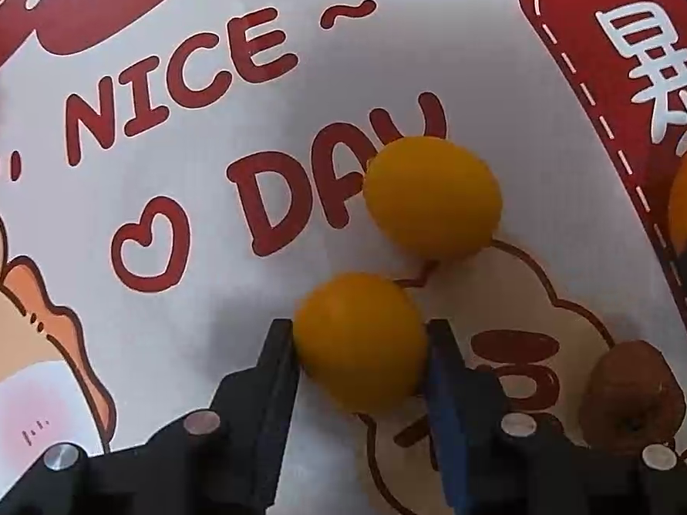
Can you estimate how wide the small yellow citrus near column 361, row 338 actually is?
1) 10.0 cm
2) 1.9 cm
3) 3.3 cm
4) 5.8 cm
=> 3) 3.3 cm
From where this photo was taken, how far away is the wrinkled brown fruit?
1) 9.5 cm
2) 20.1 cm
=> 1) 9.5 cm
